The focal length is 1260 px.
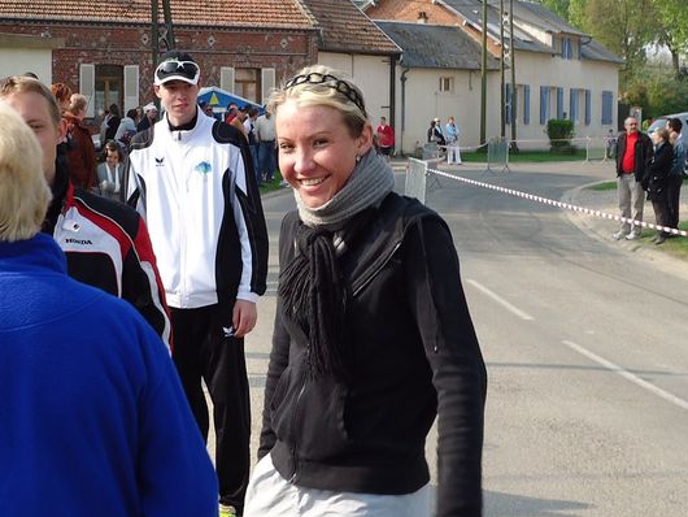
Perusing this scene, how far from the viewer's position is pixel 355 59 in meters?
58.2

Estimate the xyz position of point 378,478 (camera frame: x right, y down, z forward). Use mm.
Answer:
(80, 520, 3002)

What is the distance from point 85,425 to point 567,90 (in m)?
76.5

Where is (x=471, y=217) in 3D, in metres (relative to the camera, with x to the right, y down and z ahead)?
(2.55, -0.82, 25.30)

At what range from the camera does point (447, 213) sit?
2605 centimetres

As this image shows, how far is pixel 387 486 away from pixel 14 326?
112 centimetres

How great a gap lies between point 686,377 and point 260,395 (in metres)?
3.56

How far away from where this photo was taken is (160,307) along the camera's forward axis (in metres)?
4.40

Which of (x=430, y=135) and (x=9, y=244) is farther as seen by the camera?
(x=430, y=135)

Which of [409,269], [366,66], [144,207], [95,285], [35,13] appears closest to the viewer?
[409,269]

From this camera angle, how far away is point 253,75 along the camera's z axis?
5429 centimetres

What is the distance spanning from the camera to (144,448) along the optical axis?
239cm

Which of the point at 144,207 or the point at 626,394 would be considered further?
the point at 626,394

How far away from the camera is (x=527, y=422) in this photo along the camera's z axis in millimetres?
8522

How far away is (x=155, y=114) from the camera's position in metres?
25.9

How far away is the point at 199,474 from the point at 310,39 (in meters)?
53.2

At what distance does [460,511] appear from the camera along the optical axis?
2846 mm

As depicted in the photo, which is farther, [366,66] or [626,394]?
[366,66]

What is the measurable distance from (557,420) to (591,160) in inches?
1824

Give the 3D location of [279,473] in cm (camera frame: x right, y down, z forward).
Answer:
(-16, 54, 318)

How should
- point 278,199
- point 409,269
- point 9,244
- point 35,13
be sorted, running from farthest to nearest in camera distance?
point 35,13, point 278,199, point 409,269, point 9,244

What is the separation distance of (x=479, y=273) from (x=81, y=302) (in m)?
14.8

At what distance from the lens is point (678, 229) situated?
20963 mm
